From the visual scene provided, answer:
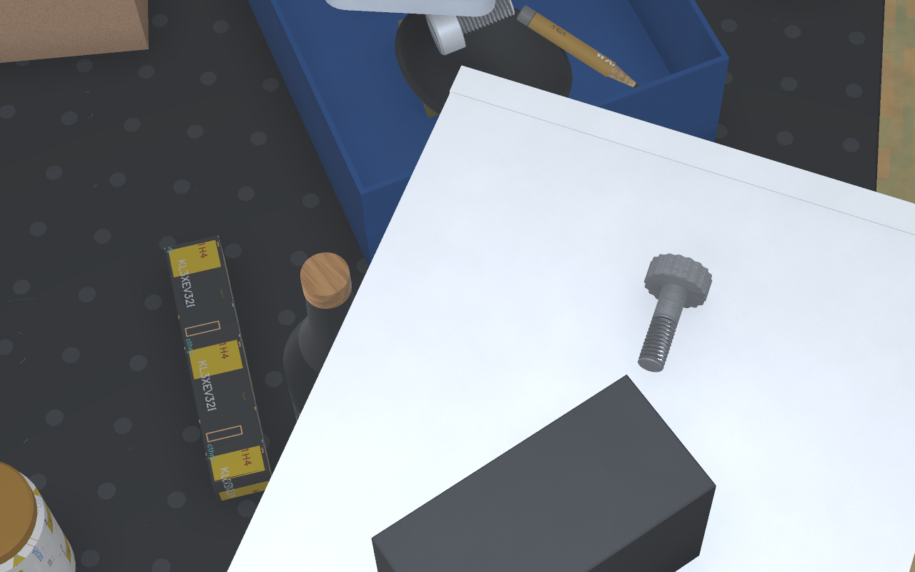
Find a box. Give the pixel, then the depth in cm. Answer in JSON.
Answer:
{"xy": [218, 369], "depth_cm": 141.0}

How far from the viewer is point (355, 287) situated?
1482mm

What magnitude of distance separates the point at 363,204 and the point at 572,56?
0.913ft

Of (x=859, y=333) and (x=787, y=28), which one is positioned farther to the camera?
(x=787, y=28)

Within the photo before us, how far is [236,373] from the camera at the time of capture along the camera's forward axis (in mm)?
1408

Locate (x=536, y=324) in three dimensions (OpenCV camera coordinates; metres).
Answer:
(0.036, 0.018, 0.855)

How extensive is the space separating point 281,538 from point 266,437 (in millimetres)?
618

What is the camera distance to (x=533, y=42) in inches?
60.40

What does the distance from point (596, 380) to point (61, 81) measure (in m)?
0.867

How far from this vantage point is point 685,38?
4.908 feet

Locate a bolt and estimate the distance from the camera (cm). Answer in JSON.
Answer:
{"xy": [673, 295], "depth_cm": 83.7}

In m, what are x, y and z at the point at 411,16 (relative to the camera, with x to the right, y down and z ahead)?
(-0.037, -0.214, 1.501)

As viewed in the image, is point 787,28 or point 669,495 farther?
point 787,28

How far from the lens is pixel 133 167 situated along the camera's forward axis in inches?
60.65

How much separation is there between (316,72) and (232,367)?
0.969ft

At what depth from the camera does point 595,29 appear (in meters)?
1.589

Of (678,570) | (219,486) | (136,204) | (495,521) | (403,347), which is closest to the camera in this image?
(495,521)

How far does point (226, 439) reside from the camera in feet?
4.538

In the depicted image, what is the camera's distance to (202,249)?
1.459m
